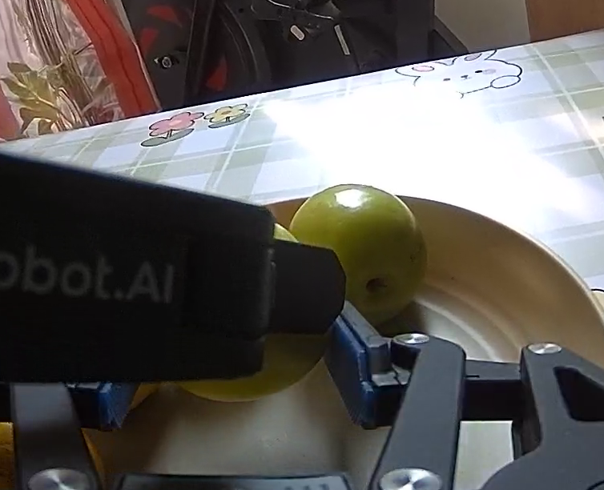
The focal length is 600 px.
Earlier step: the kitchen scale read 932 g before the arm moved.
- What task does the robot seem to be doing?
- Picking up or placing fruit
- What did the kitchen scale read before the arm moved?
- 932 g
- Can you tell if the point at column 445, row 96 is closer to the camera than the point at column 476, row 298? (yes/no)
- No
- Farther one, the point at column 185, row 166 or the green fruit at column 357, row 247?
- The point at column 185, row 166
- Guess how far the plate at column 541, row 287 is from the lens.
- Roughly 6.4 inches
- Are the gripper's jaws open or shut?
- Open, around a fruit
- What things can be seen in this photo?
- Round green fruits, a cream-coloured dish, a black and blue gripper, a checked tablecloth with cartoon prints, and a plant with a red-edged item behind it.
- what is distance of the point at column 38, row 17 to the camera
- Roughly 35.0 inches
